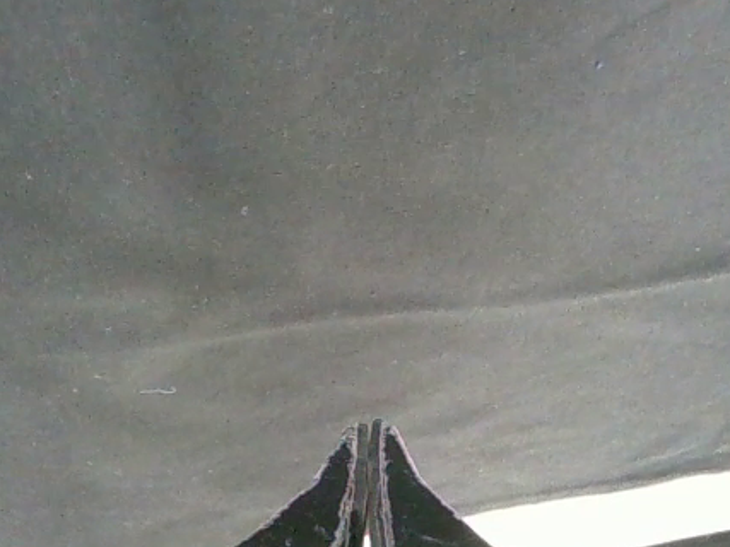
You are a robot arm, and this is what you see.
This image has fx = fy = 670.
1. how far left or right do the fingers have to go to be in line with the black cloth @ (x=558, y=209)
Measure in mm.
It comes to 49 millimetres right.
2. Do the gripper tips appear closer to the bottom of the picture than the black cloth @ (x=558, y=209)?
Yes.
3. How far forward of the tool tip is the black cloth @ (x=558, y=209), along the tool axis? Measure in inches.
Approx. 2.3 inches.
